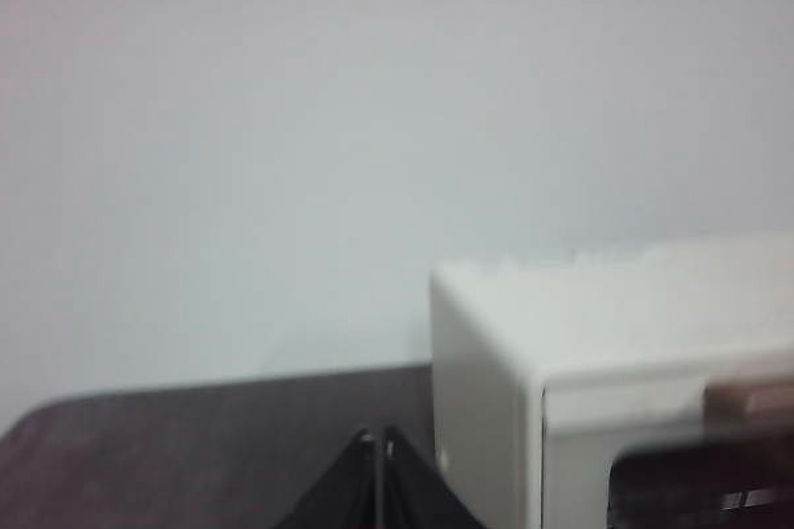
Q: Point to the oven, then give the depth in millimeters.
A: column 503, row 379, 295mm
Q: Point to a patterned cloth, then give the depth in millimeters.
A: No patterned cloth in view, so I can't say.
